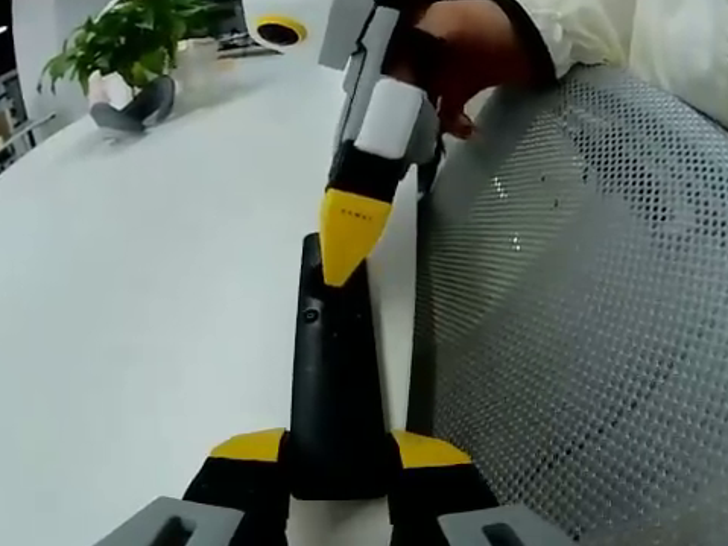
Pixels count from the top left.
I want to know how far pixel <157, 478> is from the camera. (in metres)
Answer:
0.10 m
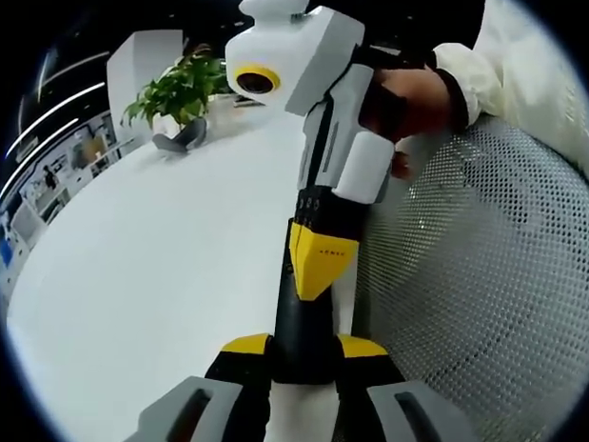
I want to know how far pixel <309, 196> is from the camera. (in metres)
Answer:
0.11 m
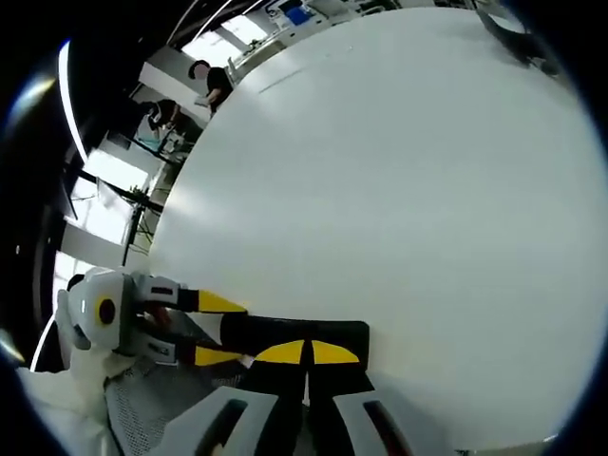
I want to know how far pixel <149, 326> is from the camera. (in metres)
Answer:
0.14 m
